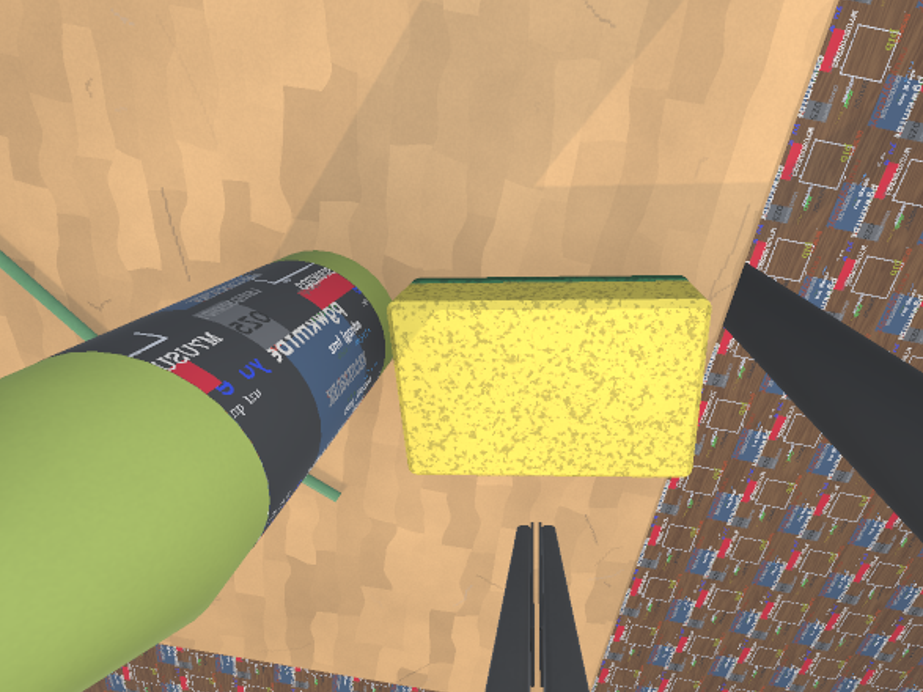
Point (681, 414) sits on which side of the fingers, left or right? Reply in plain English. The answer is right.
To grab point (441, 618), do I steer left or right? Reply in plain English. Easy: left.
How far left/right must the TCP travel to sit in line with the bottle? Roughly is fine. Reply in plain English. My estimate is 6 centimetres left.
To get my fingers lined up with point (499, 403), which way and how far do I move sideways? Roughly is fine. Reply in plain English. 1 centimetre left, more or less.
